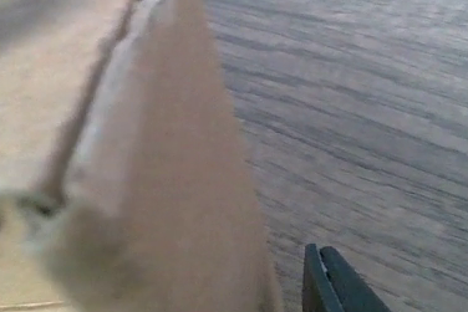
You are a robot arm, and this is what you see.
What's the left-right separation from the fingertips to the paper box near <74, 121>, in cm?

1.6 left

